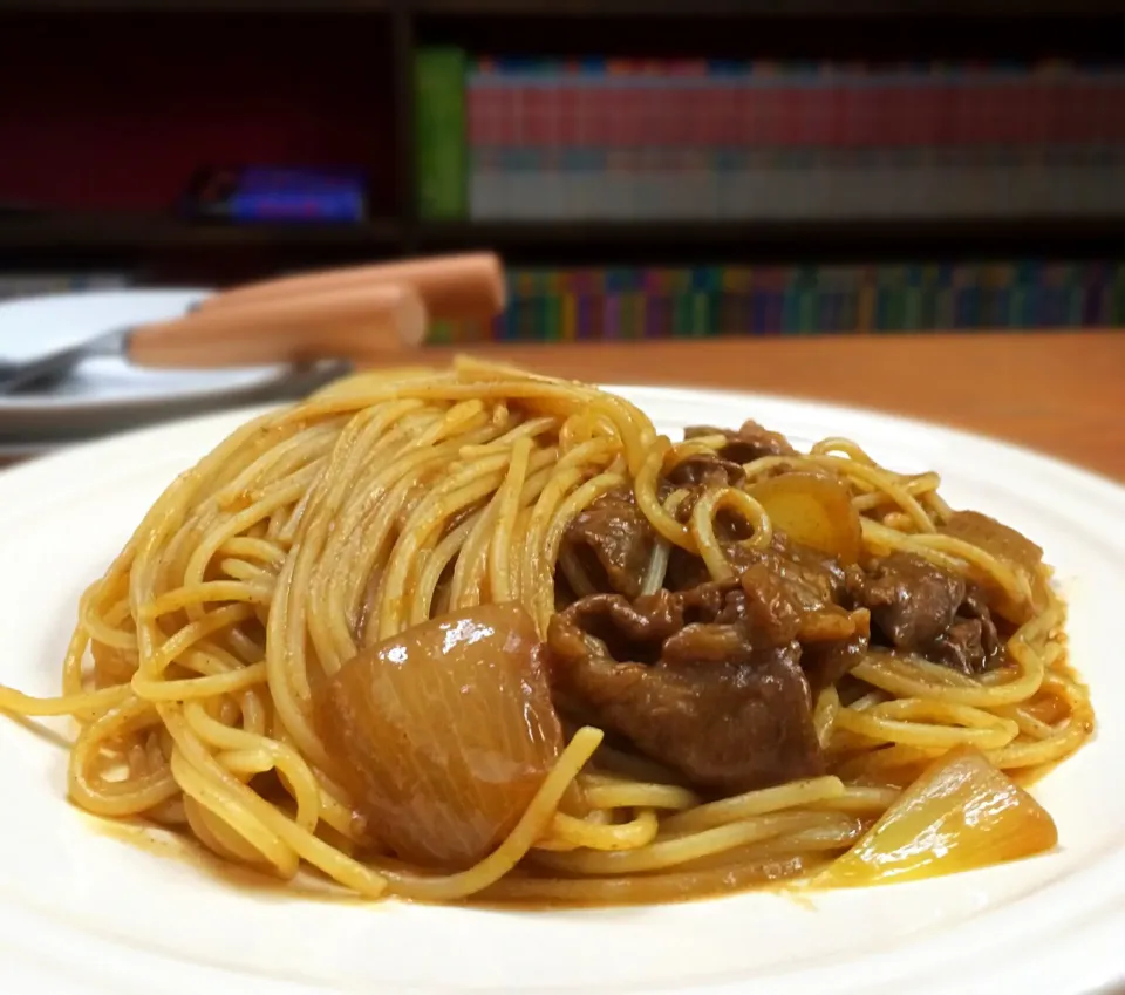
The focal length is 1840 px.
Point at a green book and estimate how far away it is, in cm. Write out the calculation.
Location: (440, 133)
Endpoints: (438, 48), (442, 219)
Apparent size = √((442 - 438)² + (219 - 48)²) = 171 px
Physical size ≈ 17.5 cm
Distance = focal length × physical size / apparent size = 1840 × 17.5 / 171 = 188.3 cm
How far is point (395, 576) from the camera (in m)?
0.813
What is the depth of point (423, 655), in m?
0.742
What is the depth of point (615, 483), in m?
0.854
